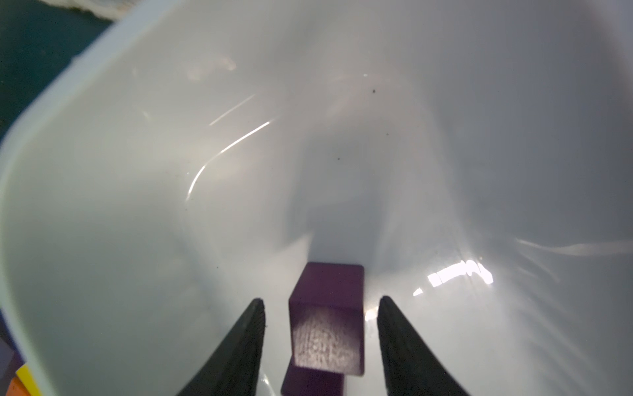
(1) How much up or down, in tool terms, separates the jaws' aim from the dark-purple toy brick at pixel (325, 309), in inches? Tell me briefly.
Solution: Looks like 0.6 inches up.
